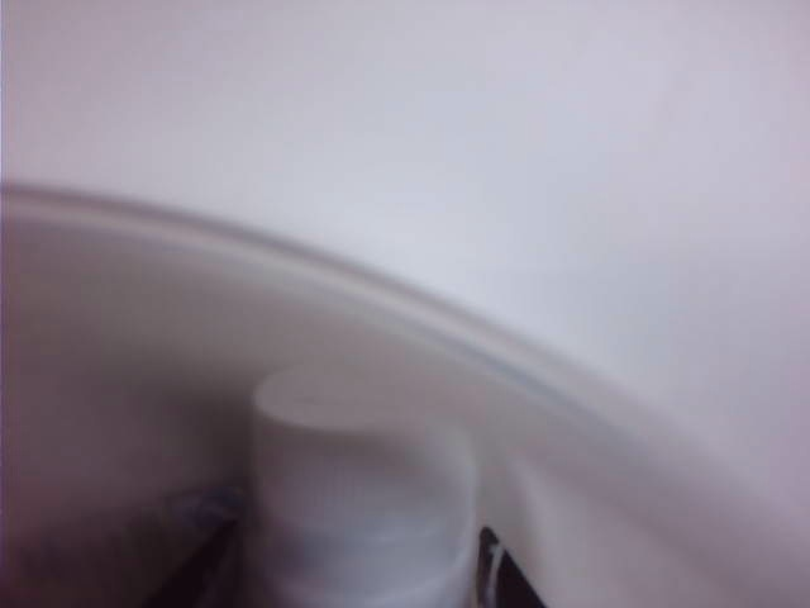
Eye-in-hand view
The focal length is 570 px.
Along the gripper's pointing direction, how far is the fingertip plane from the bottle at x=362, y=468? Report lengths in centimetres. 1.1cm
